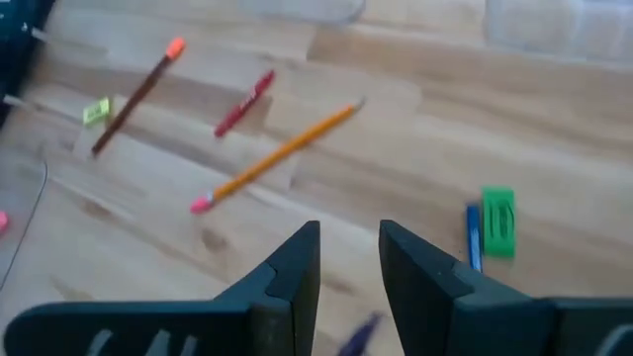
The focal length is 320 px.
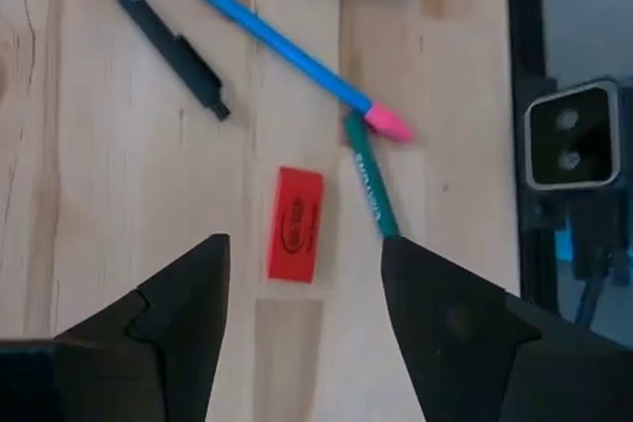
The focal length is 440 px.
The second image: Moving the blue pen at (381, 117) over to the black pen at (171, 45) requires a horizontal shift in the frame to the left.
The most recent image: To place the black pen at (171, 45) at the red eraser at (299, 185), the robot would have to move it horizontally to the right in the image.
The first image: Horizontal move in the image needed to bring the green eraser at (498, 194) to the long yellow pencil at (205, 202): left.
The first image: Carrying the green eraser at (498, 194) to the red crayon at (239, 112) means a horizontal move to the left in the frame.
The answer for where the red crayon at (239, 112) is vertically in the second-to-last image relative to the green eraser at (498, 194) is up.
